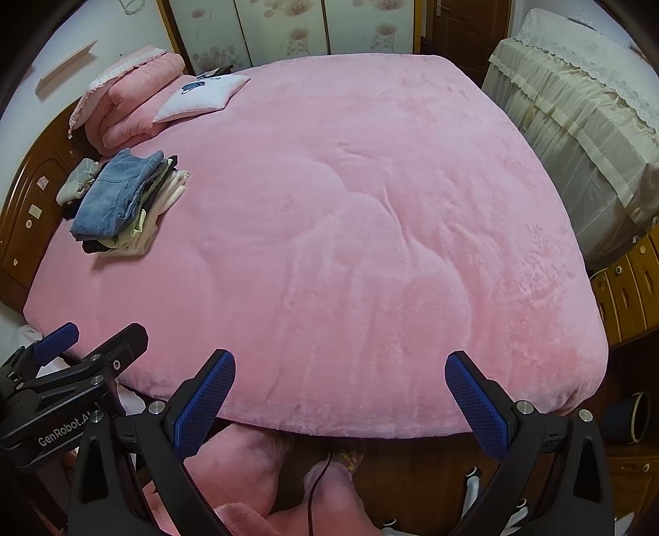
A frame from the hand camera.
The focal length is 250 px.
### Pixel (519, 317) — depth, in inches? Digits only.
8.9

